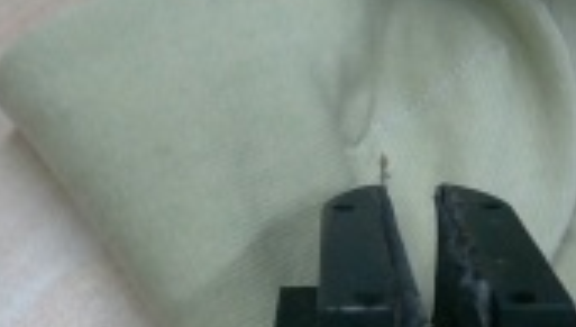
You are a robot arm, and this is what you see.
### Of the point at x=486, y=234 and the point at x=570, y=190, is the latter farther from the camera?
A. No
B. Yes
B. Yes

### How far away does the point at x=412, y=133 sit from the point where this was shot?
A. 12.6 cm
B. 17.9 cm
A. 12.6 cm

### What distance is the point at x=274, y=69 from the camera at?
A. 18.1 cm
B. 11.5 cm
B. 11.5 cm

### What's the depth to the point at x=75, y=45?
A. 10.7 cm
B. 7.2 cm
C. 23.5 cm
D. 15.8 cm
A. 10.7 cm

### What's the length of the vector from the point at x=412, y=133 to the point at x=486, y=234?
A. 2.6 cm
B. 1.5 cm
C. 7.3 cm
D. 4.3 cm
D. 4.3 cm

